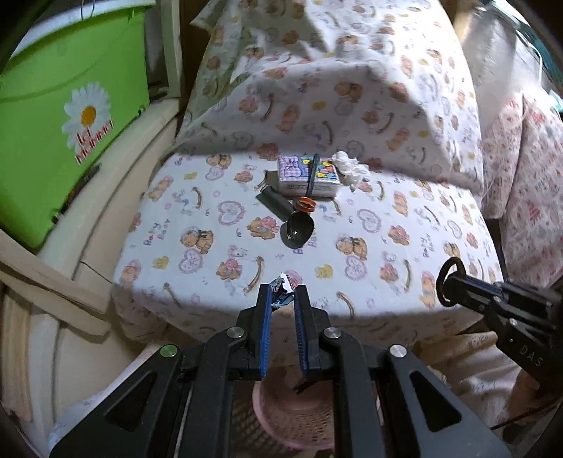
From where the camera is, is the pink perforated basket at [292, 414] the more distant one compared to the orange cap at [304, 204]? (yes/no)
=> yes
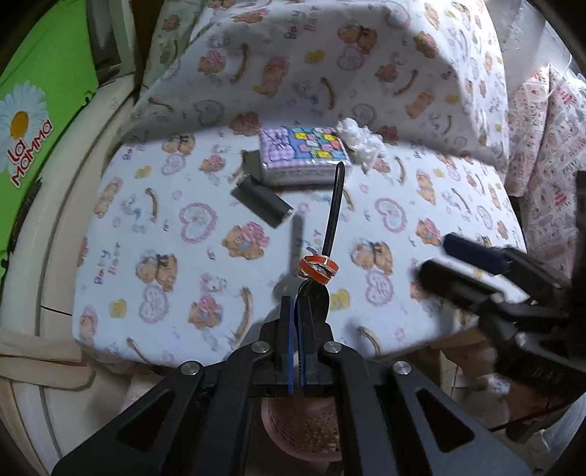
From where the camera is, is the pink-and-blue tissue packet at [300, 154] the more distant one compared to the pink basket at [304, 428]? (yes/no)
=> no
